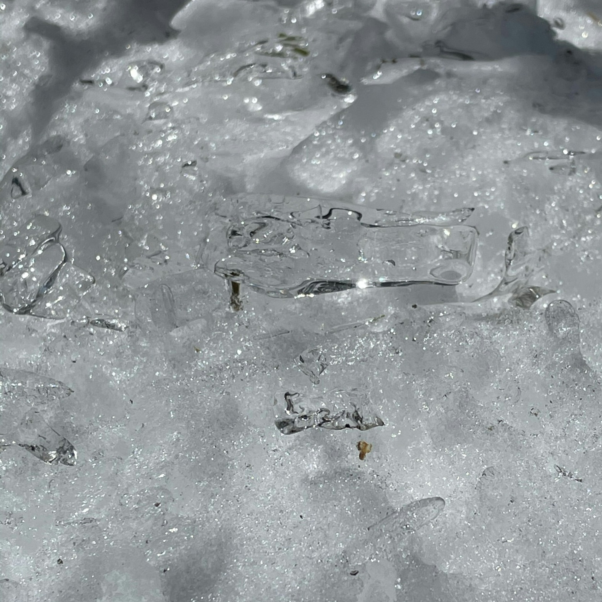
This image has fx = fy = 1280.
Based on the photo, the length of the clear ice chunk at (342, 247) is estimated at 90 millimeters.
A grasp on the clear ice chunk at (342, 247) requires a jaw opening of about 31 millimeters.
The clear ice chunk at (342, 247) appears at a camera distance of 469 millimeters.
